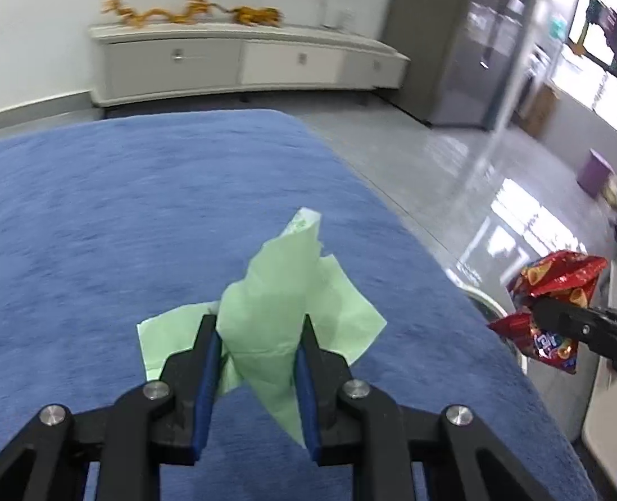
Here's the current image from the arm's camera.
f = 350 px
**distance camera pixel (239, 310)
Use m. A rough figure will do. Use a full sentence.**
Measured from the camera, pixel (239, 310) is 0.1 m away.

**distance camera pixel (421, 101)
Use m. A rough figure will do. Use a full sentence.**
Measured from the camera, pixel (421, 101) is 2.0 m away.

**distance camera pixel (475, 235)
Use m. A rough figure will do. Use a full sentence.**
Measured from the camera, pixel (475, 235) is 1.3 m away.

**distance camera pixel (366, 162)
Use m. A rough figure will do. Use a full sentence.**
Measured from the camera, pixel (366, 162) is 1.4 m away.

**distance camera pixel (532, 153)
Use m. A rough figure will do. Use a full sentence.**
Measured from the camera, pixel (532, 153) is 2.6 m away.

